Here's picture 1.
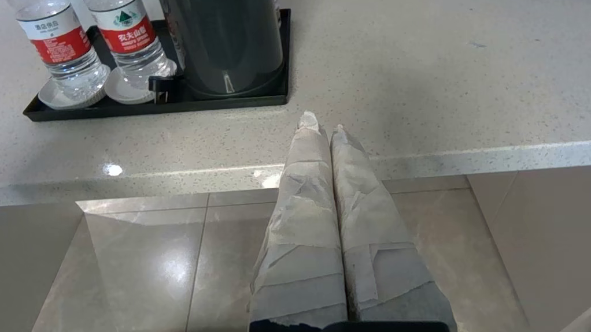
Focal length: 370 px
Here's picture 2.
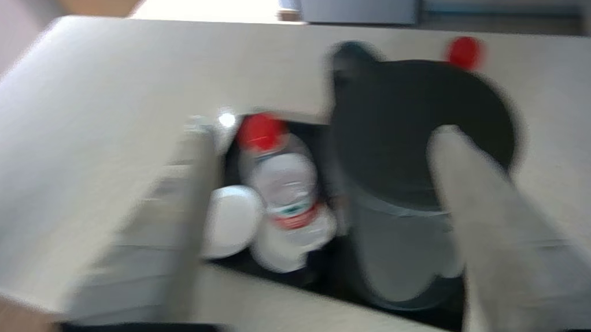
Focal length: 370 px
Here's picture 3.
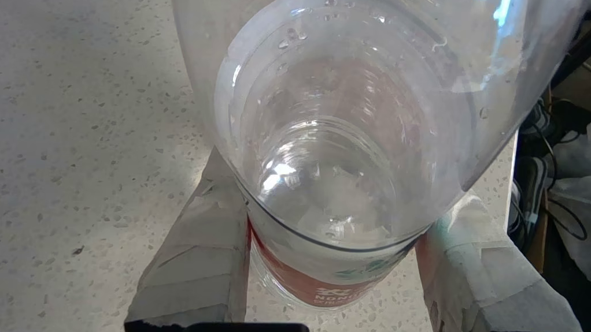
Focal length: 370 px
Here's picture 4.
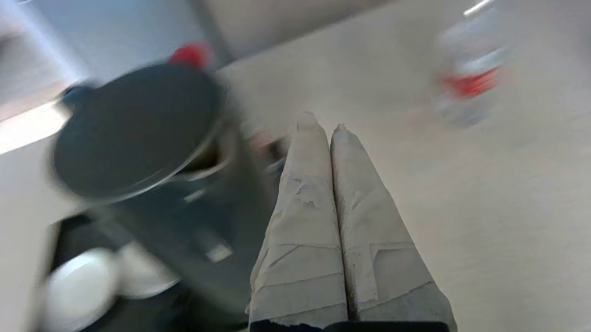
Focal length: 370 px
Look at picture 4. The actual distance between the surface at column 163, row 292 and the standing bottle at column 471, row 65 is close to 40cm.
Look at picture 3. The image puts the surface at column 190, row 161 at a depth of 18cm.
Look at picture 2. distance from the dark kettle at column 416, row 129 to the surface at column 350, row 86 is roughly 5cm
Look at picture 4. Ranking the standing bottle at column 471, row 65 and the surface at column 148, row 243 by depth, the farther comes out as the standing bottle at column 471, row 65.
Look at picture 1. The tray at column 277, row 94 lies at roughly 45cm from the camera.
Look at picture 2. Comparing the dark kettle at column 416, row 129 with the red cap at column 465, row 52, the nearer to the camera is the dark kettle.
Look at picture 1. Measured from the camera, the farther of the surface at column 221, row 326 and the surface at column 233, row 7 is the surface at column 221, row 326.
